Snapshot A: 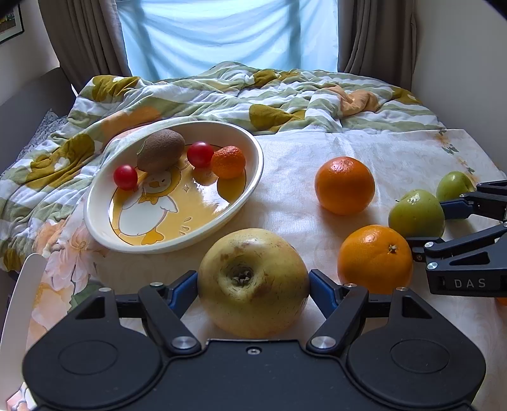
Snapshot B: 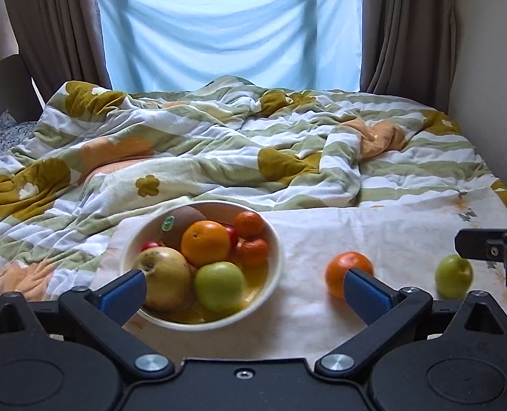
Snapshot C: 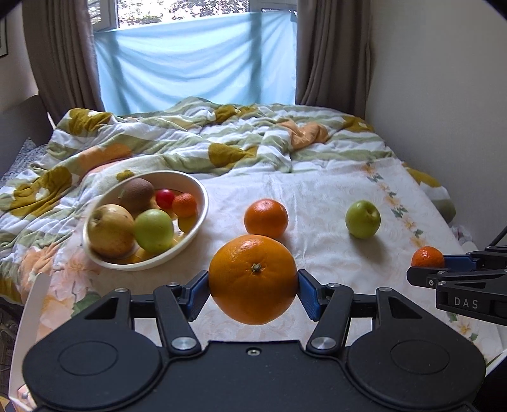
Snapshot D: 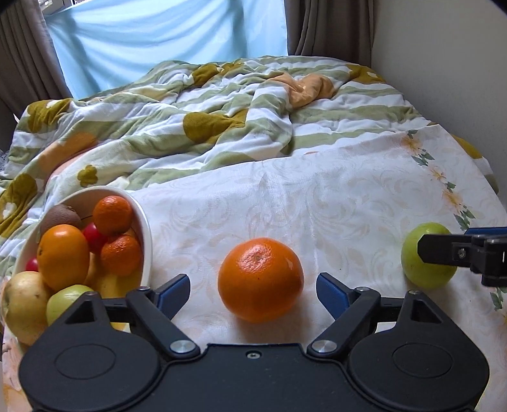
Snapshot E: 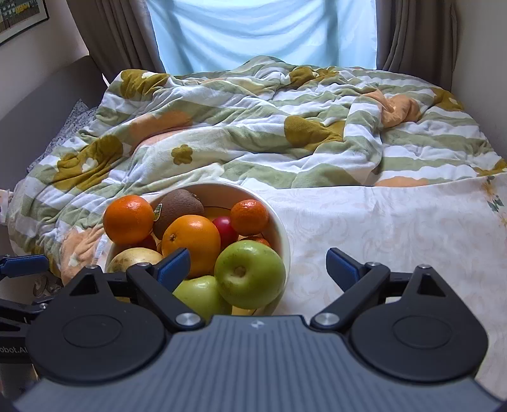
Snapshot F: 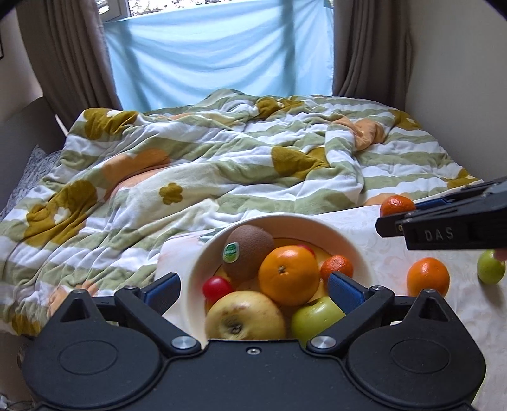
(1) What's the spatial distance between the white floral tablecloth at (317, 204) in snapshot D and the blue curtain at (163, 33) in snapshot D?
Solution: 1.292 metres
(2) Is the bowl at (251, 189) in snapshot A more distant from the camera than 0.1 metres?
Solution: yep
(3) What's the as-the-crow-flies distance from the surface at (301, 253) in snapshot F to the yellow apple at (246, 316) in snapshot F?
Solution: 0.075 metres
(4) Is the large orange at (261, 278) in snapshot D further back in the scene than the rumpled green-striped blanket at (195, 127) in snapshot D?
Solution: nope
